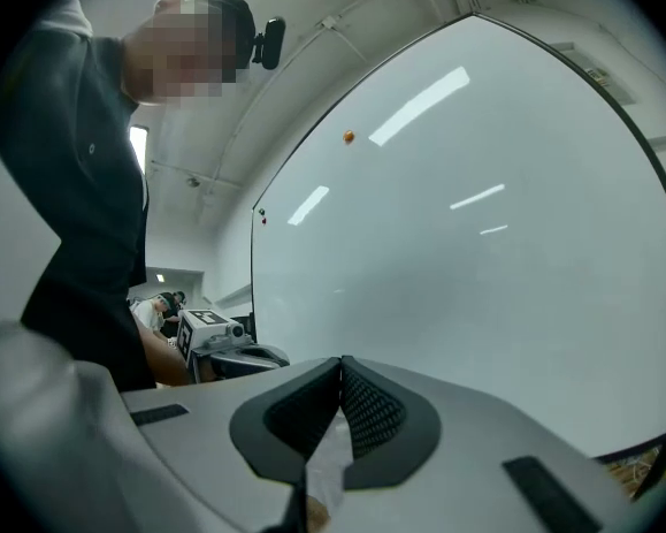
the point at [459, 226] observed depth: 20.0 centimetres.
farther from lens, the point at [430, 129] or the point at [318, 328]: The point at [318, 328].
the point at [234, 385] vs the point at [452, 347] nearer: The point at [234, 385].
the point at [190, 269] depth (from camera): 313.5 centimetres.
